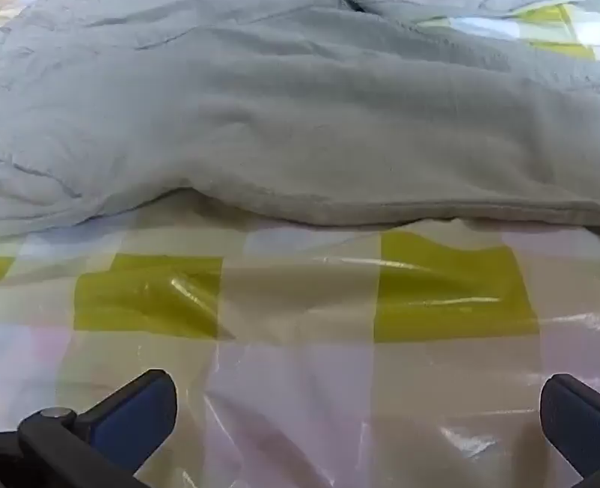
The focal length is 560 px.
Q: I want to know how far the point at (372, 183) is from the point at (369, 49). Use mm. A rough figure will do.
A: Roughly 120 millimeters
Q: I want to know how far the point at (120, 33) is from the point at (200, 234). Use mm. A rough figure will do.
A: Roughly 239 millimeters
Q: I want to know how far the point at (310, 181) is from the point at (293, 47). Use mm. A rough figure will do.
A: Roughly 122 millimeters
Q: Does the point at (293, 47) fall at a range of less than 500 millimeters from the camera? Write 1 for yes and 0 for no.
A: 1
